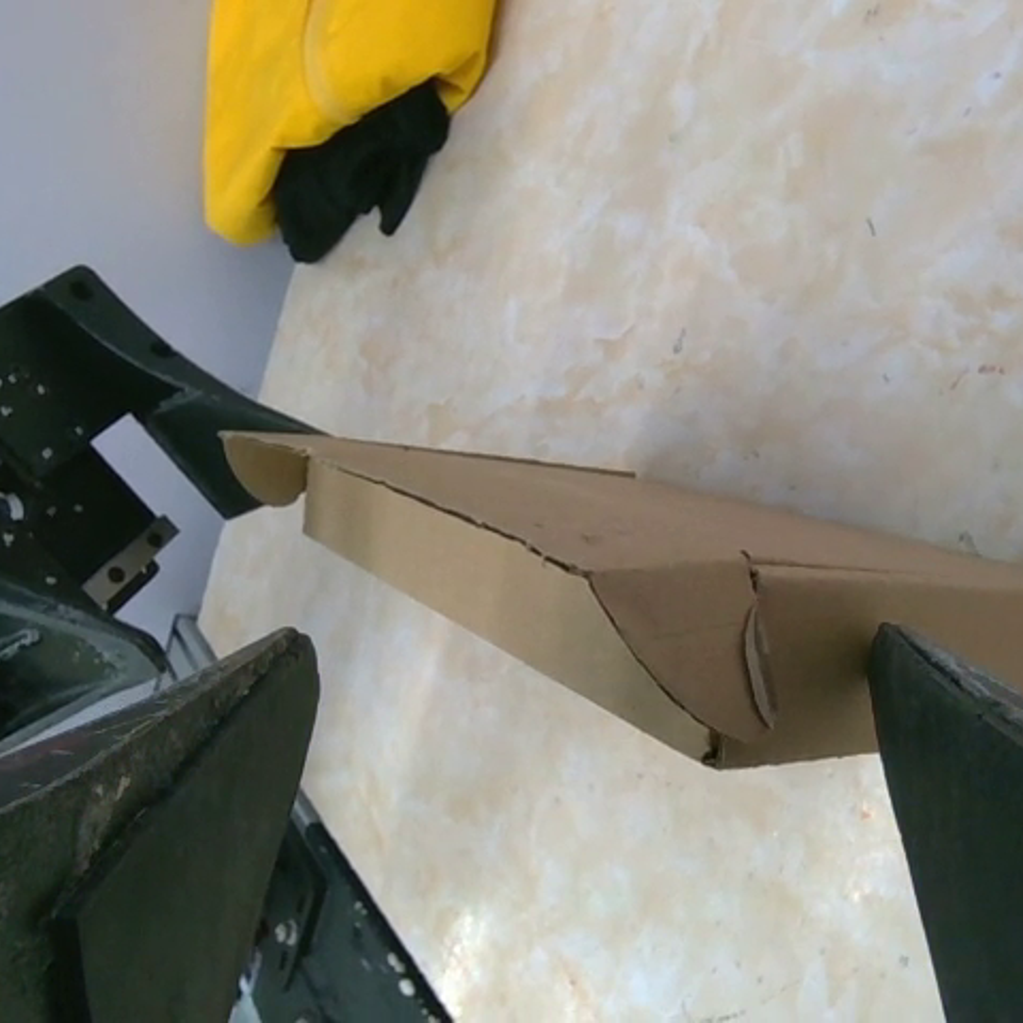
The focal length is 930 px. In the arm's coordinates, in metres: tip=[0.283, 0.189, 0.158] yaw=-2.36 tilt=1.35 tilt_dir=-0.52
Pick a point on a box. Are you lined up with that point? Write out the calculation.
Box: pixel (693, 606)
Spot straight below the gripper: (592, 644)
Offset right in the image ≈ 0.016 m
Offset up in the image ≈ 0.004 m
Image right, in the arm's axes = (cos(yaw), sin(yaw)) = (cos(-2.36), sin(-2.36)) = (-0.710, -0.704)
Image up, in the arm's axes = (-sin(yaw), cos(yaw)) = (0.704, -0.710)
Move = offset right * image right + offset up * image up = 0.016 * (-0.710, -0.704) + 0.004 * (0.704, -0.710) = (-0.009, -0.014) m
New position = tip + move = (0.283, 0.189) + (-0.009, -0.014) = (0.274, 0.175) m
Length of the move = sqrt((-0.009)^2 + (-0.014)^2) = 0.017 m
Lined up (within 0.02 m)? 0.017 < 0.02, so yes
